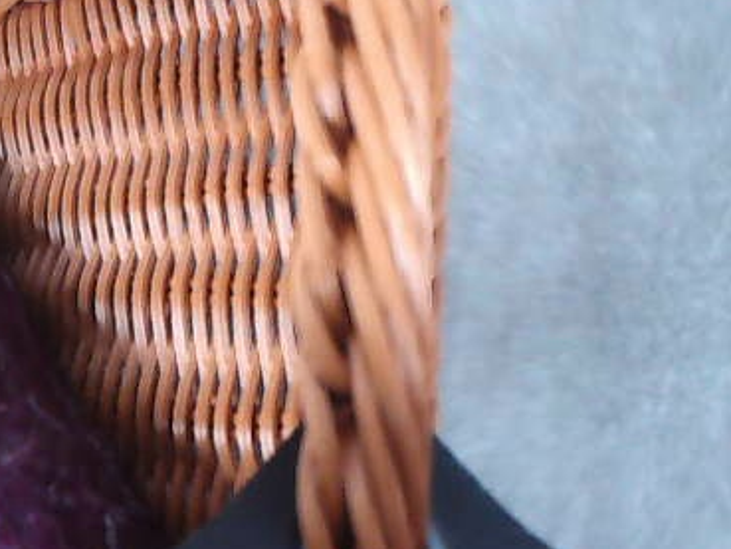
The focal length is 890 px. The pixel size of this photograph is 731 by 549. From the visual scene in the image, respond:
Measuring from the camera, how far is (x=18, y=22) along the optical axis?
0.770ft

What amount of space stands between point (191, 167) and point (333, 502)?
122 millimetres

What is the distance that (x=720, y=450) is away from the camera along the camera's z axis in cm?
19.5

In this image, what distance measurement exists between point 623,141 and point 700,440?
70mm

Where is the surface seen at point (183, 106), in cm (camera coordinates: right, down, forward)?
(-4.2, -3.9, 20.5)

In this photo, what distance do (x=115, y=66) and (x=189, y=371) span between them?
7.9cm

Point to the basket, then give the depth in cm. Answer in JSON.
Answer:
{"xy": [361, 300], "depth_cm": 9.2}

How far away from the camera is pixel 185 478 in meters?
0.189

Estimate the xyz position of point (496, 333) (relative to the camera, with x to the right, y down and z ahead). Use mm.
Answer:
(31, 14, 214)

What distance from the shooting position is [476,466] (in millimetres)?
212

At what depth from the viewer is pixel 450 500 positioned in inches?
3.94

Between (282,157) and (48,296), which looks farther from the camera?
(48,296)

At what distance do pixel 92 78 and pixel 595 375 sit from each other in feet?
0.462

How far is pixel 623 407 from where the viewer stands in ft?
0.665

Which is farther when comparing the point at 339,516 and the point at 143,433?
the point at 143,433

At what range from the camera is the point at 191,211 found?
198 mm

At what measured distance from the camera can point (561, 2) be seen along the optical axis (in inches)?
8.64

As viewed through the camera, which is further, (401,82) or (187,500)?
(187,500)
